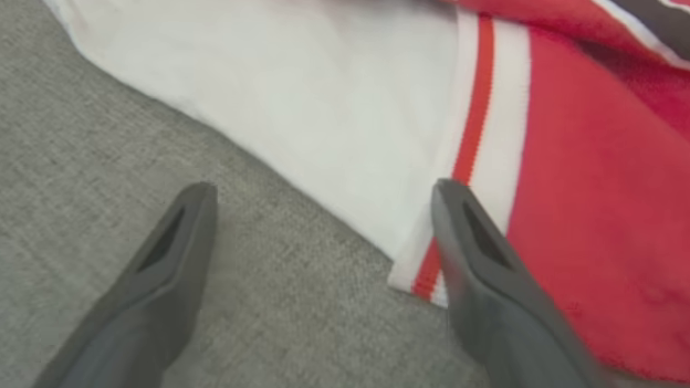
Seen from the camera, the garment at (520, 31) lies at a depth of 126 mm.
The depth of point (216, 258) is 102 mm.
The garment at (520, 31) and point (320, 151) sit about 56 mm from each other.
From the lens, point (320, 151) is about 114 mm away.
